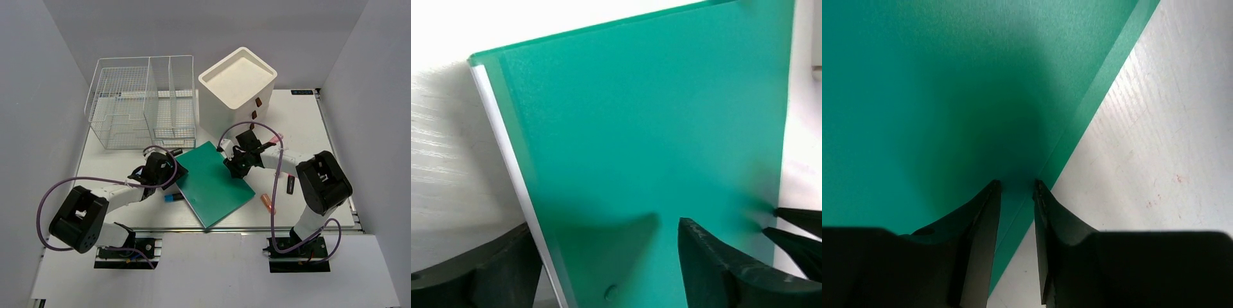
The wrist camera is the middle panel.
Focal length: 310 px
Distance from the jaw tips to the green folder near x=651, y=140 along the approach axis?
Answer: 34 millimetres or so.
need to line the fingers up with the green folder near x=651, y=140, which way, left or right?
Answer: Should be right.
